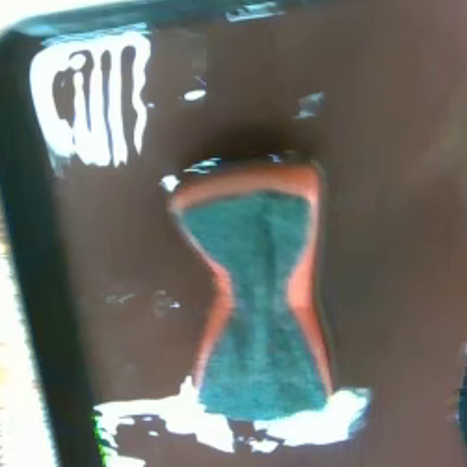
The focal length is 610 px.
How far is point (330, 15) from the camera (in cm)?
22.0
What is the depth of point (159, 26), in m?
0.225
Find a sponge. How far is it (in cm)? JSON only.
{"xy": [248, 207], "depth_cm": 20.7}
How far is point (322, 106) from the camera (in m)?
0.227
